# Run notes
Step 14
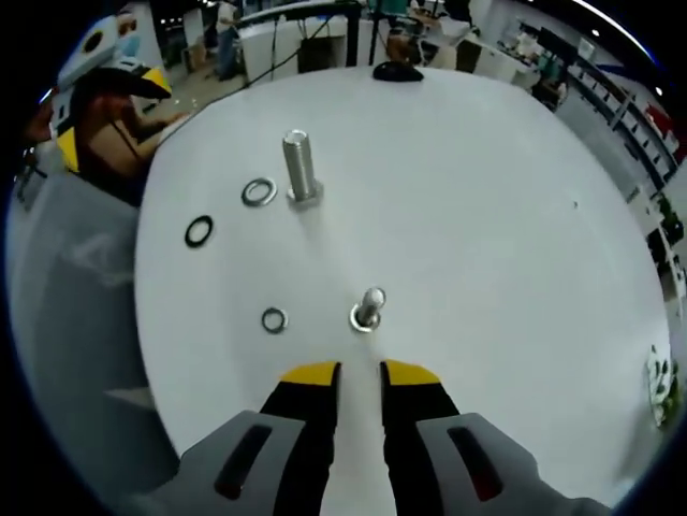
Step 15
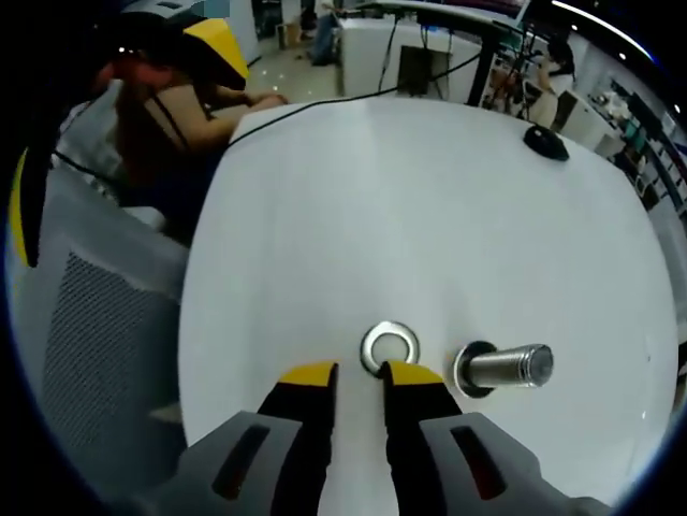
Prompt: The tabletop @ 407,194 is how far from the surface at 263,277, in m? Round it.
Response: 0.13 meters.

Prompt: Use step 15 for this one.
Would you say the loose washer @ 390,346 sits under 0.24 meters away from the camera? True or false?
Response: True.

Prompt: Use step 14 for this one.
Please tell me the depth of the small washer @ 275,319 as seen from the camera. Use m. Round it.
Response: 0.15 meters.

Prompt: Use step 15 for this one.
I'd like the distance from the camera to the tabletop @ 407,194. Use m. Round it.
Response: 0.18 meters.

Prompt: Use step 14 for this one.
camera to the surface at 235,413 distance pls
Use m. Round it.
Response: 0.12 meters.

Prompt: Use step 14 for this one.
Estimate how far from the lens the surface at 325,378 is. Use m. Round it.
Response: 0.09 meters.

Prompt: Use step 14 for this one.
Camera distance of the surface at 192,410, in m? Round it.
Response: 0.12 meters.

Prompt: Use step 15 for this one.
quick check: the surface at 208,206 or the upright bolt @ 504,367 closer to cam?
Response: The upright bolt @ 504,367.

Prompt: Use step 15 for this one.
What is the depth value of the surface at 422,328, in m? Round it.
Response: 0.13 meters.

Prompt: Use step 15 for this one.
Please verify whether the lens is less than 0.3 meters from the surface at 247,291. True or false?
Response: True.

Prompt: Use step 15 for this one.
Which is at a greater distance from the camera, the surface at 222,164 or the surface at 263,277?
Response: The surface at 222,164.

